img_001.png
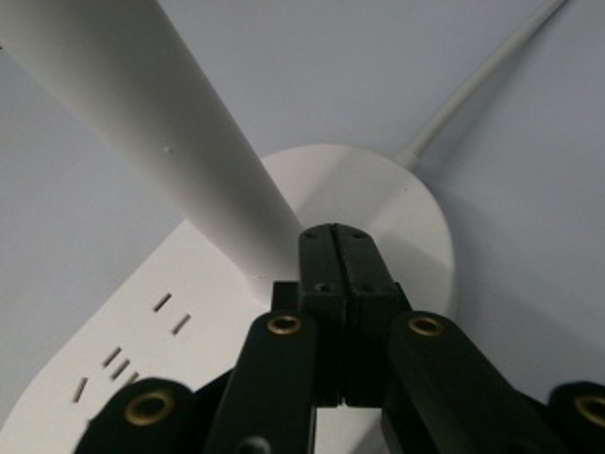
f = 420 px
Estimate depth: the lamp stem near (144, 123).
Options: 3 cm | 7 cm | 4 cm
7 cm

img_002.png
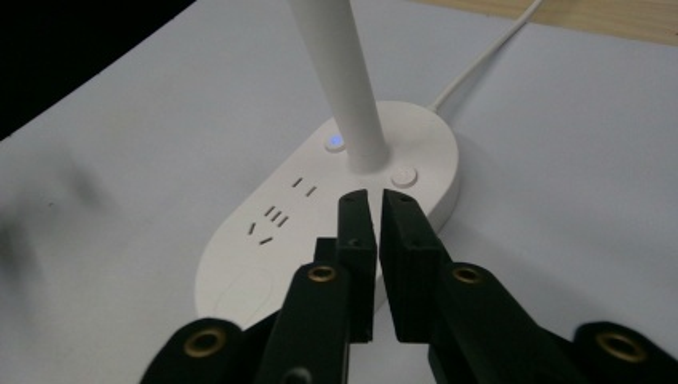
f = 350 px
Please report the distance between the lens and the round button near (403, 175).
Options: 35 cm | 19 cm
19 cm

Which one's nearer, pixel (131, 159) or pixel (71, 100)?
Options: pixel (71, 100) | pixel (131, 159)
pixel (131, 159)

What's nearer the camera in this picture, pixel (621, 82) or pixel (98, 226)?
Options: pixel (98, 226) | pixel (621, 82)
pixel (621, 82)

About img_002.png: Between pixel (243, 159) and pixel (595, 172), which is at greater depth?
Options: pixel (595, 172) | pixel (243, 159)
pixel (243, 159)

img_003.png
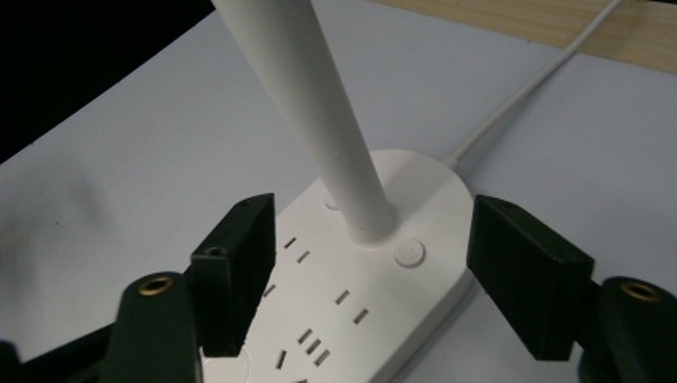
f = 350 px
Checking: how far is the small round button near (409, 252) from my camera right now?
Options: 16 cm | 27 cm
16 cm

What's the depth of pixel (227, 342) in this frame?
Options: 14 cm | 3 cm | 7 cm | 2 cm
7 cm

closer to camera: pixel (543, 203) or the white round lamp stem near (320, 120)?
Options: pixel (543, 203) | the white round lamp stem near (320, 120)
the white round lamp stem near (320, 120)

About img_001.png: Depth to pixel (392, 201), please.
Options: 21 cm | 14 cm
14 cm

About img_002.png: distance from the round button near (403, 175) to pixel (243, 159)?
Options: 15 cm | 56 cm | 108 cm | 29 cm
15 cm

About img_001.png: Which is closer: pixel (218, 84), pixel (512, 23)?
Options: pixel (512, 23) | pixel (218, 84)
pixel (512, 23)

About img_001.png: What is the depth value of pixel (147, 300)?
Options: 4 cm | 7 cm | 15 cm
15 cm

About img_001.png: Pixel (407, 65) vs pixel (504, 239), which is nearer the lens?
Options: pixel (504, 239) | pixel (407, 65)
pixel (504, 239)

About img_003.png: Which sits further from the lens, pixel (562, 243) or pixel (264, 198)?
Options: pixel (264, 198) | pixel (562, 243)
pixel (264, 198)

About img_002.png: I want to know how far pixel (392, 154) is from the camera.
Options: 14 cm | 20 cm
20 cm

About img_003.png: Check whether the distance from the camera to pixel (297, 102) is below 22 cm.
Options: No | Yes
Yes

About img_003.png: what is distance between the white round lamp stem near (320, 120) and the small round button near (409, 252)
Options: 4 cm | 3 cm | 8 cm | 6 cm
8 cm

